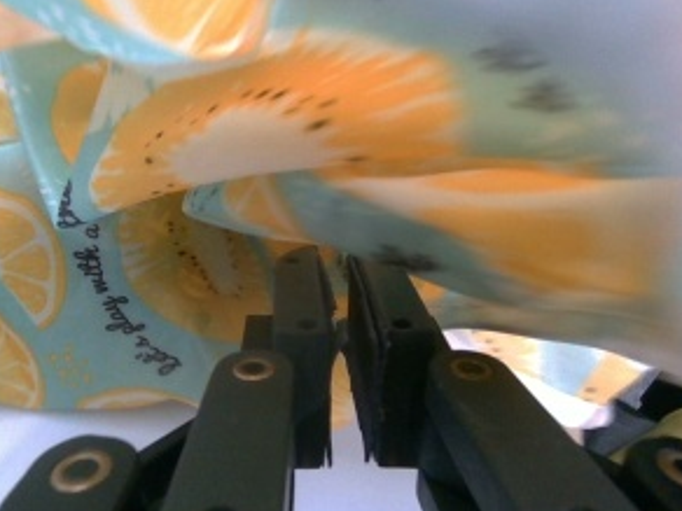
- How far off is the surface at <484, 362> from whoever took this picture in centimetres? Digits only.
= 7.4
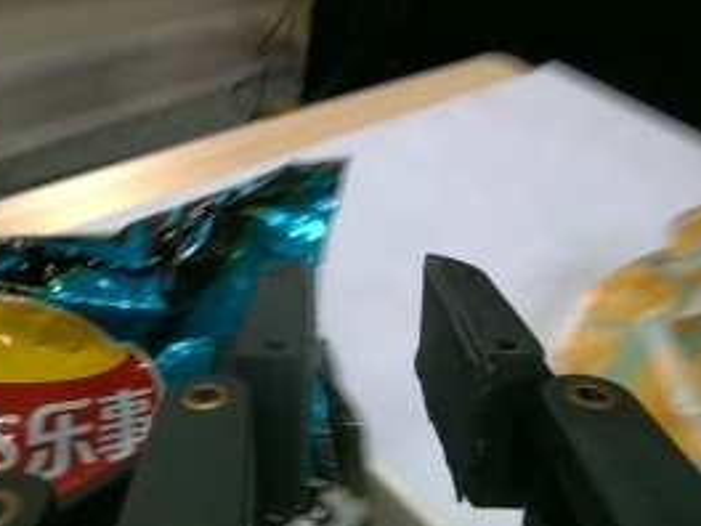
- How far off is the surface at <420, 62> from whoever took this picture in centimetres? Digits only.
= 161.5
